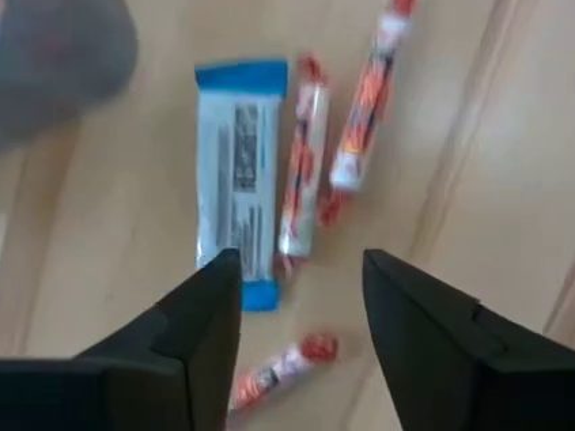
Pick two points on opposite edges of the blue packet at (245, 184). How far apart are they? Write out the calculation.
Physical size: about 2.9 cm
Endpoints: (197, 184), (276, 184)
Size in pixels = 276 - 197 = 79 px
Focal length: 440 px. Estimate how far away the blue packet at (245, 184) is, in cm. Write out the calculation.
Depth = focal length * physical size / size in pixels = 440 * 2.9 / 79 = 16.2 cm
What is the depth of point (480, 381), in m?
0.06
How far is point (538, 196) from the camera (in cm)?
15.6
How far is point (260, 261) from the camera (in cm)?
16.4
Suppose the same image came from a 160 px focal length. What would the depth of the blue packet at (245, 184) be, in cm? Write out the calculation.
Depth = focal length * physical size / size in pixels = 160 * 2.9 / 79 = 5.9 cm
